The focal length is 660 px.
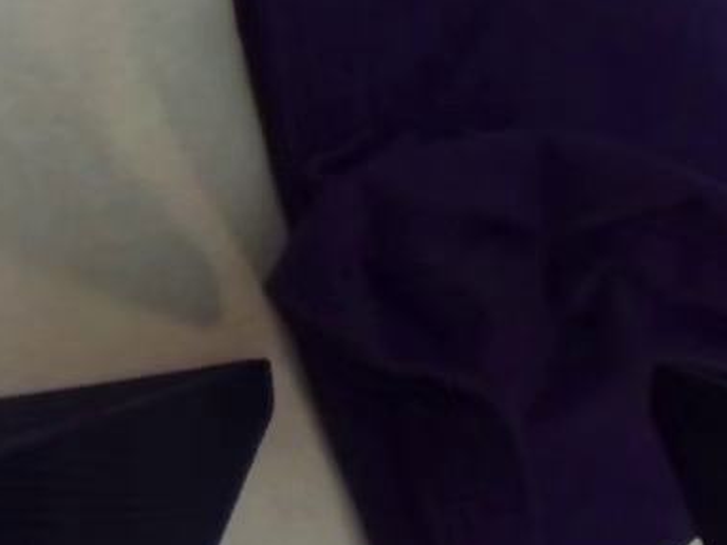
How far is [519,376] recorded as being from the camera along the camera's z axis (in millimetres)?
138

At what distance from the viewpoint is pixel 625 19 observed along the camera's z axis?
0.454 feet

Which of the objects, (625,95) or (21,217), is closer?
(21,217)

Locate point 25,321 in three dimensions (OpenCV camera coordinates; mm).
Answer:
(-67, 11, 117)

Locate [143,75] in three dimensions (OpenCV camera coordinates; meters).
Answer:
(-0.044, -0.037, 0.120)

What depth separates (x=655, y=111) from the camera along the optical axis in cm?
14.5

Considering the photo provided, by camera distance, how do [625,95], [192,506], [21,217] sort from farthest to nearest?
[625,95], [21,217], [192,506]

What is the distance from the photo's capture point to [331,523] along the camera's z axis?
142 mm

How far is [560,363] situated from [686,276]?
0.132 feet

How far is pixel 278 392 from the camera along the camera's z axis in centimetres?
13.2

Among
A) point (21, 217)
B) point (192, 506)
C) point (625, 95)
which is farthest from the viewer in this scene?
point (625, 95)

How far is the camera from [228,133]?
12.7cm

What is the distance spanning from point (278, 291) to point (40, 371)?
0.051 metres

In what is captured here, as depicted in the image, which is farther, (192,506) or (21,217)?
(21,217)

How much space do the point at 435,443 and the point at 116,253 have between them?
7.5 centimetres

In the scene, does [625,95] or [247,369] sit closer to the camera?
[247,369]

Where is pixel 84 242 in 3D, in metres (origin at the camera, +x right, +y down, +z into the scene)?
(-0.054, -0.005, 0.119)

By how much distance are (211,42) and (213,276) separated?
46mm

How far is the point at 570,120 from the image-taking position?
137mm

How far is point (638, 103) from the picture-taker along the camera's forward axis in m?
0.143

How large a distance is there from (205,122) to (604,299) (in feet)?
0.314

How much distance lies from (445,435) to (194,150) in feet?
0.254

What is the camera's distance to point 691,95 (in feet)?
0.484
